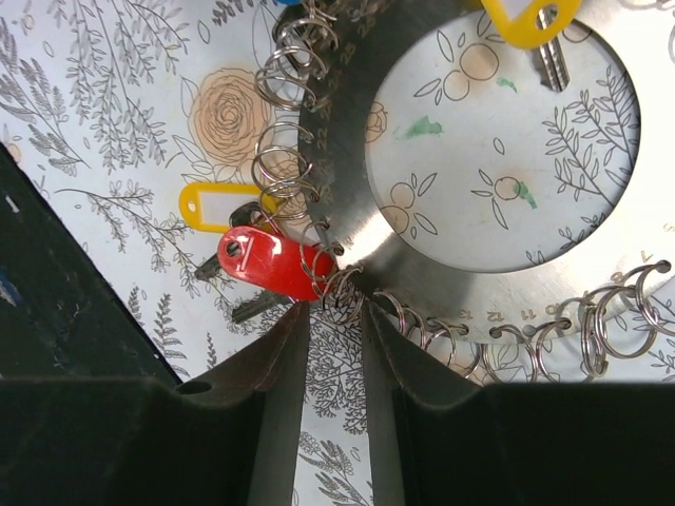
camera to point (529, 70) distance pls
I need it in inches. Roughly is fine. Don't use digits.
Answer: five inches
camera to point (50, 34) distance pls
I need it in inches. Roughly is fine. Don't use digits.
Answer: eight inches
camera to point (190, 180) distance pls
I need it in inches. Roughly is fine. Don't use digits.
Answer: seven inches
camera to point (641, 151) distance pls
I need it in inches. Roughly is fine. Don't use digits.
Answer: five inches
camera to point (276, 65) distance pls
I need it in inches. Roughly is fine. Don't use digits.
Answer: six inches
